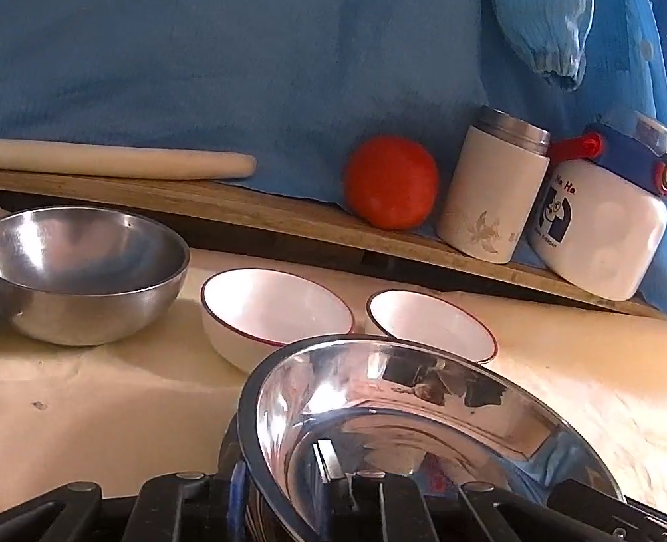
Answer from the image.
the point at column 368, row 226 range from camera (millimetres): 362
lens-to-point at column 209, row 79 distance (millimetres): 352
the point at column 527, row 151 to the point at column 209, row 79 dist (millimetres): 239
